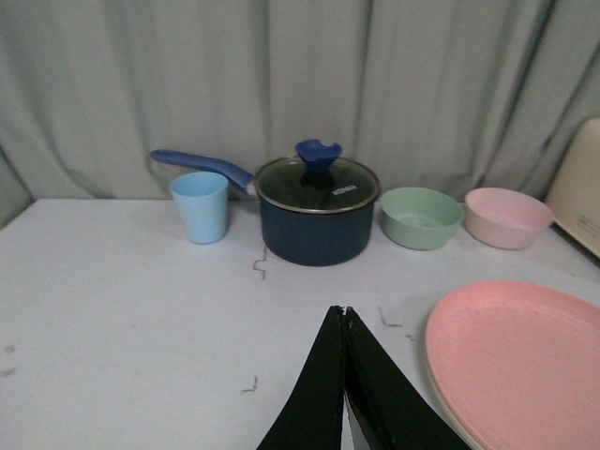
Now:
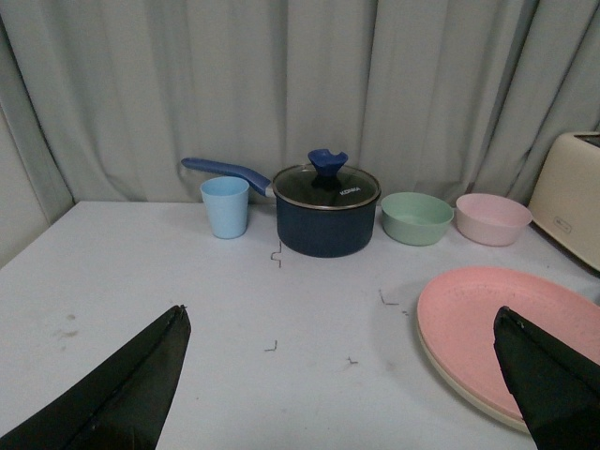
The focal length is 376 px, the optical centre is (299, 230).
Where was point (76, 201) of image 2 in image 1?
[34, 198]
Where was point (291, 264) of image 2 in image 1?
[276, 276]
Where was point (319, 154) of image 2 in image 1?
[308, 145]
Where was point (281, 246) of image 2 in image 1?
[266, 252]
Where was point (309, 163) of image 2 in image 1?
[297, 156]
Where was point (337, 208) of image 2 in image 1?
[330, 211]
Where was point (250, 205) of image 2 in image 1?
[232, 202]
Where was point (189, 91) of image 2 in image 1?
[155, 71]
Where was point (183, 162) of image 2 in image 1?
[152, 155]
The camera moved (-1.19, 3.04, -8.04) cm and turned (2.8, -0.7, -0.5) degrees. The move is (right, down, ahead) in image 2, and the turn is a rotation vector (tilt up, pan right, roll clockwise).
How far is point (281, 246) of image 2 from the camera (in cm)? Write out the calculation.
Match in image 1: (266, 252)
Lens distortion: small
Corrected for the turn = (266, 252) rotated by (-2.8, 0.7, 0.5) degrees = (270, 270)
Disparity in y = 270 - 246 = 24 px
Pixels from centre = 270 - 230 = 40 px
Depth = (focal length * move down - pixels from centre * move ahead) / disparity = (376 * 3.04 - 40 * (-8.04)) / 24 = (1143.04 - (-321.6)) / 24 = 1464.64 / 24 = 61.0 cm
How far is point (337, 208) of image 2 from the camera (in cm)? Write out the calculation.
Match in image 1: (330, 211)
Lens distortion: small
Corrected for the turn = (330, 211) rotated by (-2.8, 0.7, 0.5) degrees = (335, 230)
Disparity in y = 230 - 208 = 22 px
Pixels from centre = 230 - 230 = 0 px
Depth = (focal length * move down - pixels from centre * move ahead) / disparity = (376 * 3.04 - 0 * (-8.04)) / 22 = (1143.04 - 0) / 22 = 1143.04 / 22 = 52.0 cm
